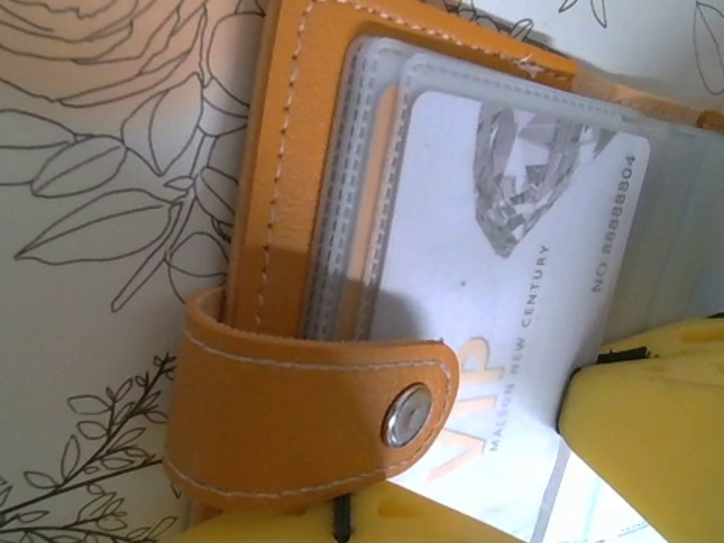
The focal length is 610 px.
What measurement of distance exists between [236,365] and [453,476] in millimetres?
56

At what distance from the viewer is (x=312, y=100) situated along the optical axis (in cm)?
7.5

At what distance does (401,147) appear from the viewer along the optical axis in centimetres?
8.1

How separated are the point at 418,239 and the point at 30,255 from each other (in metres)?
0.050

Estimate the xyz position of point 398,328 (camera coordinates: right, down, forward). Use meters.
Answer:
(0.005, 0.008, 0.089)

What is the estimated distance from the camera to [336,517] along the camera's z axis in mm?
76

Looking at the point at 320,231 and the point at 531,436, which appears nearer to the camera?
the point at 320,231

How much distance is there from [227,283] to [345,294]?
0.052 feet

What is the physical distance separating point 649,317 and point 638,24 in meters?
0.060

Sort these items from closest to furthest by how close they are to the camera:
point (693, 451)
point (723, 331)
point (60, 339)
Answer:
point (60, 339)
point (693, 451)
point (723, 331)

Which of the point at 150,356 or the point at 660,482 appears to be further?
the point at 660,482

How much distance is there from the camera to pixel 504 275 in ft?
0.324

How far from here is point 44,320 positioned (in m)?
0.069

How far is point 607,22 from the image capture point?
0.116 m

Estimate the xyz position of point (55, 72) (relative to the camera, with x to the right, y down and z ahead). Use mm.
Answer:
(-33, -21, 63)

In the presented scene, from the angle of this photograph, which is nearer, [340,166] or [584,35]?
[340,166]

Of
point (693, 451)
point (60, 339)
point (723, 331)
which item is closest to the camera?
point (60, 339)

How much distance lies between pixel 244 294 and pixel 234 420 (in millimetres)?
16

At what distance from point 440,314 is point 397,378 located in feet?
0.057

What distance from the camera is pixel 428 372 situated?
0.272 ft

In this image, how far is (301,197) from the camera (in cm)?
7.8

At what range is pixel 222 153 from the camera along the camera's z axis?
0.077m

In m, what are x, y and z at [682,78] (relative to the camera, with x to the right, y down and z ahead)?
(0.070, -0.042, 0.137)
